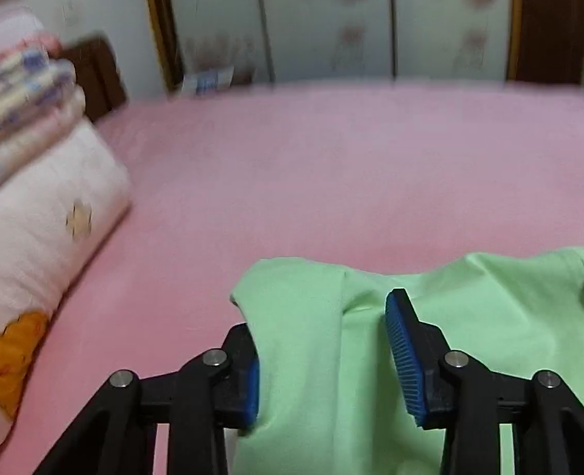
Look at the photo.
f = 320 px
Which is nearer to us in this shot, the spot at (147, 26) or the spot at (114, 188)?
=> the spot at (114, 188)
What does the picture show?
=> A black and blue gripper holds a light green cloth over a pink-covered bed, with patterned fabric items at the left.
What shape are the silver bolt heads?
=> Round
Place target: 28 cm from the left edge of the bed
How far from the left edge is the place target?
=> The place target is 28 cm from the left edge of the bed.
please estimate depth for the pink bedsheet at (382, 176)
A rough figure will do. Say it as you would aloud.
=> fifty-nine centimetres
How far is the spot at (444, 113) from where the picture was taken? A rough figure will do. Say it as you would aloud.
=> seventy-seven centimetres
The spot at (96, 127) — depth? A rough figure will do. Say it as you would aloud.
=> one hundred nine centimetres
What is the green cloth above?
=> The green cloth is above a pink sheet-like surface.
